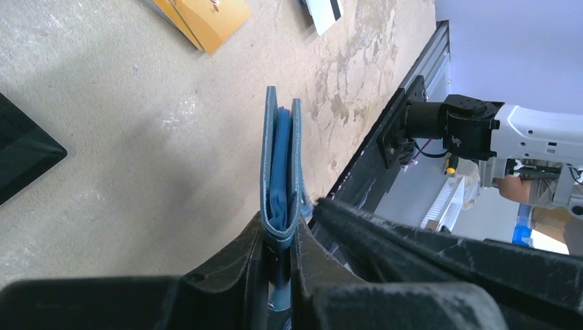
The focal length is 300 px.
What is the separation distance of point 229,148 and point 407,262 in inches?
6.52

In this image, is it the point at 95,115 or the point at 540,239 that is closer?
the point at 95,115

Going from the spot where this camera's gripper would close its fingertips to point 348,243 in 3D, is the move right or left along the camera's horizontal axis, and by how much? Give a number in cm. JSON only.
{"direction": "right", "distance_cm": 3.6}

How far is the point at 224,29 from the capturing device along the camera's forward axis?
0.212 m

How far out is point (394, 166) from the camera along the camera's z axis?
527mm

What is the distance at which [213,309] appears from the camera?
44 millimetres

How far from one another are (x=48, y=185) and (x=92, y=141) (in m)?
0.031

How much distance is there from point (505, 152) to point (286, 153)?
40.7 centimetres

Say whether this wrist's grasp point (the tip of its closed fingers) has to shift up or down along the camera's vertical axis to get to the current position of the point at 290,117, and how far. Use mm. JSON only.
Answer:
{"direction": "up", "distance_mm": 46}

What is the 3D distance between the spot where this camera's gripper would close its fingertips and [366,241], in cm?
4.6

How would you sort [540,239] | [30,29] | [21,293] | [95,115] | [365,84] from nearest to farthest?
[21,293] < [30,29] < [95,115] < [365,84] < [540,239]

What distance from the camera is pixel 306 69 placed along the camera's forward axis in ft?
1.022

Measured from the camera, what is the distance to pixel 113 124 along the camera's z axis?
0.178 metres

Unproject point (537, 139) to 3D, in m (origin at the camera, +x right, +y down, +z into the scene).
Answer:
(0.306, -0.035, 0.371)

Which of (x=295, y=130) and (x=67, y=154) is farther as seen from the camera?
(x=67, y=154)

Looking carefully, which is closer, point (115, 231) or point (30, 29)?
point (30, 29)

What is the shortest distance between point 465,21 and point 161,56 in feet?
2.205

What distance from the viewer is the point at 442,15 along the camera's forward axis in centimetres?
64.0

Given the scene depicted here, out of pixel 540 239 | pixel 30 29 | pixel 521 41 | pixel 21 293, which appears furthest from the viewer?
pixel 540 239

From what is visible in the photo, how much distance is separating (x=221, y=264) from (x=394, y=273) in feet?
0.306

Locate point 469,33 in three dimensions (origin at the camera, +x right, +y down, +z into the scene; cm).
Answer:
(37.9, -29.3, 63.8)

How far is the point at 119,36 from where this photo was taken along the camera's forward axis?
0.566 ft

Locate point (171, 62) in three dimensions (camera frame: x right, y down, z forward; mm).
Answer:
(-84, -71, 199)

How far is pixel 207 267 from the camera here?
0.078m

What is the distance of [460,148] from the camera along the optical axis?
17.52 inches

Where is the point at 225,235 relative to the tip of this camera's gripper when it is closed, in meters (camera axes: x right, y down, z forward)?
(-0.054, 0.035, 0.111)

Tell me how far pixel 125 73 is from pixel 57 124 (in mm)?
47
